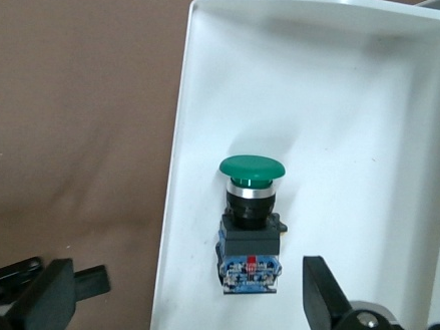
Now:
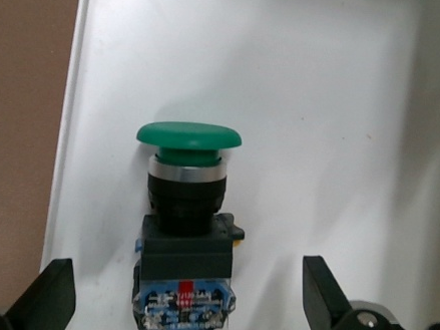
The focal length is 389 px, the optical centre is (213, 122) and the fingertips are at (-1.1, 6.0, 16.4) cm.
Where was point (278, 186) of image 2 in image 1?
[310, 194]
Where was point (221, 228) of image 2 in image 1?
[272, 223]
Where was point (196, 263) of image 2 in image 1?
[257, 246]
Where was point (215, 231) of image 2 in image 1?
[269, 226]
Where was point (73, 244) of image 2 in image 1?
[177, 232]
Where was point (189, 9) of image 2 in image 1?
[250, 78]
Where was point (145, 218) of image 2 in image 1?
[223, 216]
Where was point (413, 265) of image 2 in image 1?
[408, 248]
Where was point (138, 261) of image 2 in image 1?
[220, 243]
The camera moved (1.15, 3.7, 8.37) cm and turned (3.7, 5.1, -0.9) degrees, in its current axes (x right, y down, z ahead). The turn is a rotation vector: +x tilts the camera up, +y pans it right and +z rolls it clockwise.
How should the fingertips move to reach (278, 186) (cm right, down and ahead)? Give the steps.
In image 1: (310, 194)
Lens distortion: small
With the camera's turn undone = (310, 194) rotated by (-3.7, -5.1, 0.9) degrees = (274, 220)
Disparity in y = 220 − 186 = 34 px
Pixels from centre = 220 − 122 = 98 px
Depth = (focal length × move down − pixels from centre × move ahead) / disparity = (389 × 3.7 − 98 × 8.37) / 34 = (1439.3 − 820.26) / 34 = 619.04 / 34 = 18.2 cm
Right of the camera = (x − centre x) × depth / focal length = (278 − 213) × 18.2 / 389 = 3.0 cm
Down from the camera = (y − centre y) × depth / focal length = (186 − 122) × 18.2 / 389 = 3.0 cm
From the fingertips = (right, down, depth) − fingertips = (3.0, 3.0, 18.2) − (-1.1, 6.0, 16.4) = (4.1, -3.0, 1.8) cm
Would the fingertips close on that exact spot? no
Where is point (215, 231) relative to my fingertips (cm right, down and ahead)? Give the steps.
In image 1: (269, 226)
Lens distortion: small
With the camera's turn undone = (269, 226) rotated by (-3.7, -5.1, 0.9) degrees = (233, 253)
Disparity in y = 253 − 231 = 22 px
Pixels from centre = 253 − 122 = 131 px
Depth = (focal length × move down − pixels from centre × move ahead) / disparity = (389 × 3.7 − 131 × 8.37) / 22 = (1439.3 − 1096.47) / 22 = 342.83 / 22 = 15.6 cm
Right of the camera = (x − centre x) × depth / focal length = (215 − 213) × 15.6 / 389 = 0.1 cm
Down from the camera = (y − centre y) × depth / focal length = (231 − 122) × 15.6 / 389 = 4.4 cm
From the fingertips = (right, down, depth) − fingertips = (0.1, 4.4, 15.6) − (-1.1, 6.0, 16.4) = (1.2, -1.6, -0.8) cm
Would the fingertips close on that exact spot? maybe
